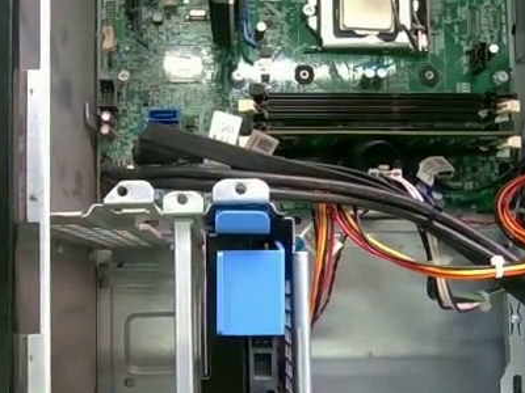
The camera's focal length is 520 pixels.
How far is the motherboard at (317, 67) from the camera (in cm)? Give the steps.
Physical size ≈ 24.3 cm
Endpoints: (99, 67), (509, 67)
Size in the image = 509 − 99 = 410 px
Depth = focal length × physical size ÷ size in the image = 520 × 24.3 ÷ 410 = 30.8 cm
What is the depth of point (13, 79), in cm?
14.2
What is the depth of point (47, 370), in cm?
14.7
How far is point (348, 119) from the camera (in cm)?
29.8
